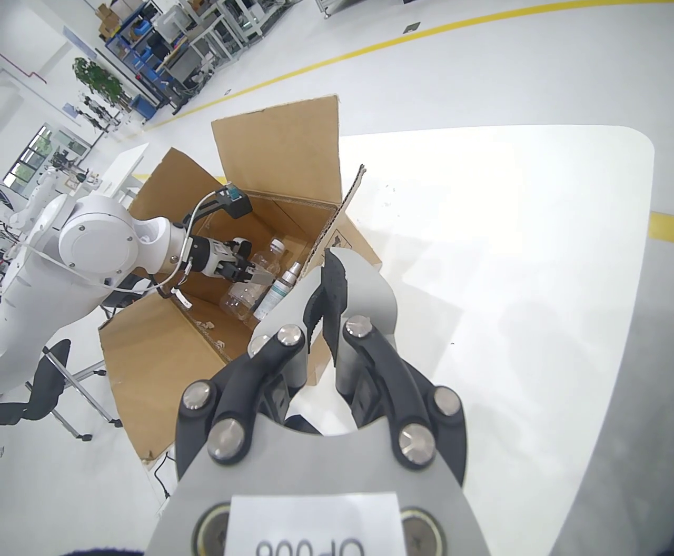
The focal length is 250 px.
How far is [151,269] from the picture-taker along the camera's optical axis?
33.4 cm

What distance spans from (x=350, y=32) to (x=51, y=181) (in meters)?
2.800

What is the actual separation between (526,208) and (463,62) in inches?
65.68

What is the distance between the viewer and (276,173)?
0.379 meters

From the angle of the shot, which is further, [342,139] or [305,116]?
[342,139]

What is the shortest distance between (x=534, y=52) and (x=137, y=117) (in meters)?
7.187

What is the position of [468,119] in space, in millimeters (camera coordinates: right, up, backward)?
(735, 766, -1237)

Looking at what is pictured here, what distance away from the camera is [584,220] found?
0.304m

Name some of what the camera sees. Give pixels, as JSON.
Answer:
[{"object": "water bottle", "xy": [253, 298]}]

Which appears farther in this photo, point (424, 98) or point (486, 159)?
point (424, 98)

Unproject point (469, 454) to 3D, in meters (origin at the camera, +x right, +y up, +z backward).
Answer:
(0.167, -0.214, -0.275)

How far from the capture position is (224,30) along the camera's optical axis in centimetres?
416.5

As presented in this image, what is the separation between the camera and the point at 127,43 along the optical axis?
14.666 ft

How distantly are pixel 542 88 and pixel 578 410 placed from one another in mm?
1534

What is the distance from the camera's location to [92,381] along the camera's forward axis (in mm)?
1932

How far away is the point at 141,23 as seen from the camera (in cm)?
448.7

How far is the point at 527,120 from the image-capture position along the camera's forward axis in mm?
1067

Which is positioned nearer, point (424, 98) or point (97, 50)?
point (424, 98)
